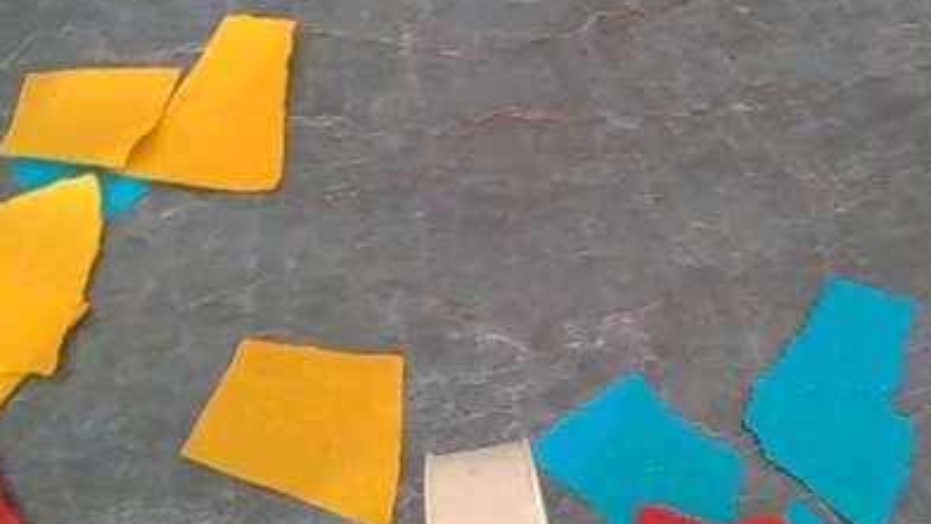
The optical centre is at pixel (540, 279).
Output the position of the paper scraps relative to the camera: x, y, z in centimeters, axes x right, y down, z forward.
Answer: (-6.7, 4.3, 26.6)
